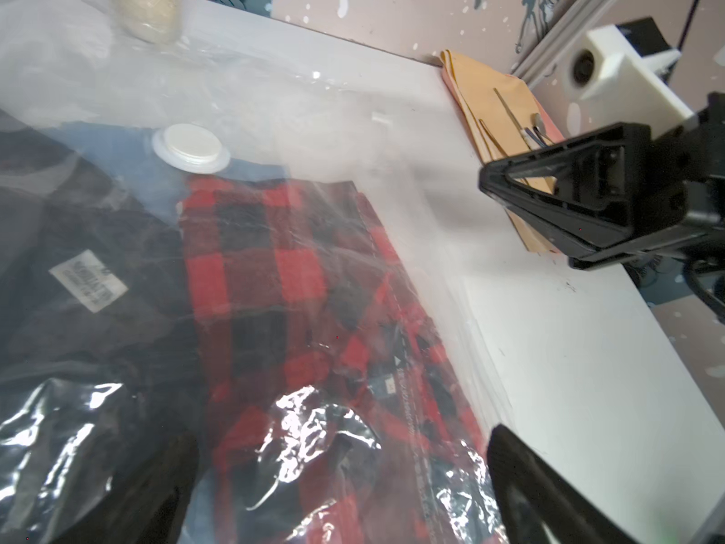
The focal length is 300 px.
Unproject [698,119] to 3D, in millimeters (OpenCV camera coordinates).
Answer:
(162, -69, 158)

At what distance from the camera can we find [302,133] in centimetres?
34.5

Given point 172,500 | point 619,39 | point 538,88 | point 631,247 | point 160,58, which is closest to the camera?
point 172,500

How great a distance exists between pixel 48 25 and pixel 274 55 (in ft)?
0.73

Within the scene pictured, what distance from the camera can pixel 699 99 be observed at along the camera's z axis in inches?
20.57

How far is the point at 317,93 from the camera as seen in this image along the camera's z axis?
39.0 cm

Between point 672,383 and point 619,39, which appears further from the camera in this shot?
point 672,383

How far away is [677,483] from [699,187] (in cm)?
43.1

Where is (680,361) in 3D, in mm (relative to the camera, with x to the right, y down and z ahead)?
(502, 133, 526)

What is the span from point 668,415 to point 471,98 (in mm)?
536

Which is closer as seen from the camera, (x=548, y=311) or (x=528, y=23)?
(x=548, y=311)

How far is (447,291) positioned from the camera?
0.35 m

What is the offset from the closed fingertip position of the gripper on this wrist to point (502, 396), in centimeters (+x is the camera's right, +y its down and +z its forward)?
(14.8, 6.9, 22.8)

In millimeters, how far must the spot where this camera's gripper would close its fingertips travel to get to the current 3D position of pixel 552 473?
56

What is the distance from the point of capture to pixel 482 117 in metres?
0.56

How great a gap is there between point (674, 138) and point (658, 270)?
56.1 cm

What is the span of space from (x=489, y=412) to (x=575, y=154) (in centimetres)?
22.7

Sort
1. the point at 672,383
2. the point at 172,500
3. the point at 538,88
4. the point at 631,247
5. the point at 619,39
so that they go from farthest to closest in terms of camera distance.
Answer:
1. the point at 538,88
2. the point at 672,383
3. the point at 619,39
4. the point at 631,247
5. the point at 172,500

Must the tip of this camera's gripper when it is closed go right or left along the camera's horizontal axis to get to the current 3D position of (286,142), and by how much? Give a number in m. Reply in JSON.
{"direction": "left", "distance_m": 0.077}

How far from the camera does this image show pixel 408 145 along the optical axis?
1.416 feet

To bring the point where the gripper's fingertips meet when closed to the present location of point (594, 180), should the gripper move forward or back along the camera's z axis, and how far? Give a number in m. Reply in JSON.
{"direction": "forward", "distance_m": 0.084}

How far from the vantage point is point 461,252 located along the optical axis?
1.272 feet

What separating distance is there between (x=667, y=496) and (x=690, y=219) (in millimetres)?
404

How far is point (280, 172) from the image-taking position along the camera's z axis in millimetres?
305

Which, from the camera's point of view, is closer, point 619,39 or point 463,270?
point 619,39

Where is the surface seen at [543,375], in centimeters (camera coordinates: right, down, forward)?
(20.3, 11.0, 36.5)

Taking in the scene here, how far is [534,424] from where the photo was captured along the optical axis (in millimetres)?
328
